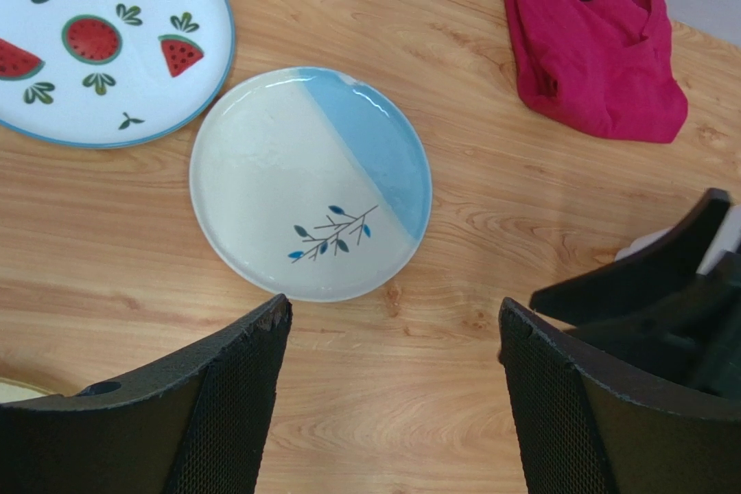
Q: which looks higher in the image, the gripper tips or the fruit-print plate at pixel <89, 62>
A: the fruit-print plate at pixel <89, 62>
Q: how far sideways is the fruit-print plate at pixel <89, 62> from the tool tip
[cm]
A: 23.9 centimetres left
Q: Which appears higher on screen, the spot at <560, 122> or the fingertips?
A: the spot at <560, 122>
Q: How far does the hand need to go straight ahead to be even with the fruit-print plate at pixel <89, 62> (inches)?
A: 9.8 inches
